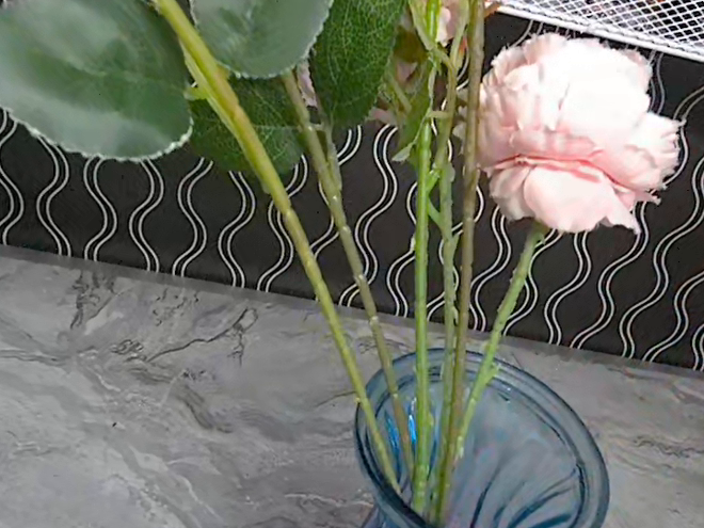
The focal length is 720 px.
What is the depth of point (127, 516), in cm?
46.7
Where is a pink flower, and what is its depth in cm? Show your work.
Location: (578, 152)
Edges: (480, 126), (678, 144)
Apparent size = √((678 − 480)² + (144 − 126)²) = 199 px
Real size ≈ 6.9 cm
Depth = focal length × real size ÷ apparent size = 720 × 6.9 ÷ 199 = 25.0 cm
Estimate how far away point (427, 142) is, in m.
0.274
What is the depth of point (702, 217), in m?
0.669
